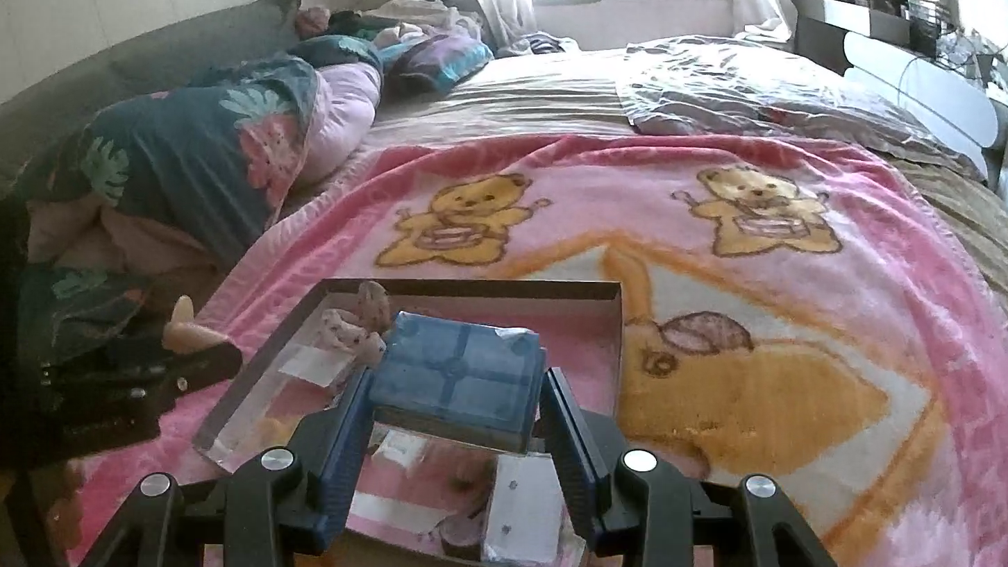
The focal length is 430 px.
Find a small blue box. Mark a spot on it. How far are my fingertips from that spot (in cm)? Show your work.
Where the fingertips would meet: at (460, 390), depth ≈ 12.9 cm
Small blue box: at (463, 382), depth ≈ 10.3 cm
Forward = object depth - fingertip depth = 10.3 - 12.9 = -2.6 cm
Right of the fingertips ≈ 0.1 cm
Down from the fingertips ≈ -1.0 cm
Distance = √(forward² + right² + down²) = √((-2.6)² + 0.1² + (-1.0)²) = 2.8 cm
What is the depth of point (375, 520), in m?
0.239
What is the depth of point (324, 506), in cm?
6.5
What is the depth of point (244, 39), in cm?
148.1
